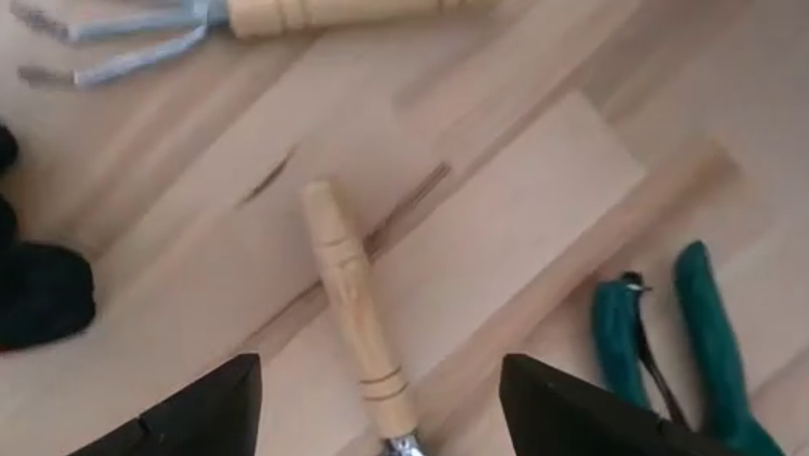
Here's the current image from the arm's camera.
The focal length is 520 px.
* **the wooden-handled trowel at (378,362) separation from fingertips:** 66 millimeters.
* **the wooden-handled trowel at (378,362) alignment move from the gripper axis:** 3 millimeters to the right, 27 millimeters down.
